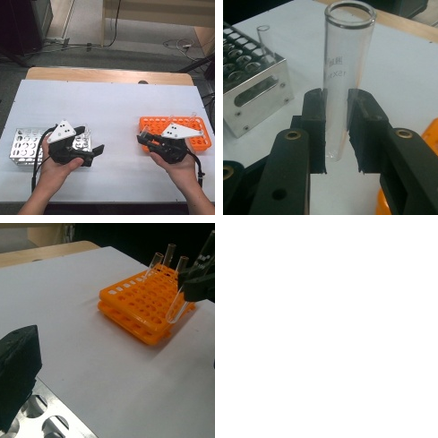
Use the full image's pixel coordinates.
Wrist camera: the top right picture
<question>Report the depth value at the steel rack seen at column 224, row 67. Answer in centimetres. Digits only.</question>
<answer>24.1</answer>
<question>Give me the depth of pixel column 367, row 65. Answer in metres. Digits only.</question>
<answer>0.353</answer>
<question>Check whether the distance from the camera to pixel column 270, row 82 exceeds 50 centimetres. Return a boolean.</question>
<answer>False</answer>
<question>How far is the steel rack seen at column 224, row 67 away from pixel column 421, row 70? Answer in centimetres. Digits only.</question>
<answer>30.5</answer>
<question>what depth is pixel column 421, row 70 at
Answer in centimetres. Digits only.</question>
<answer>33.7</answer>
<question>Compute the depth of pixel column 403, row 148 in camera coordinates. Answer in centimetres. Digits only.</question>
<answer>6.6</answer>
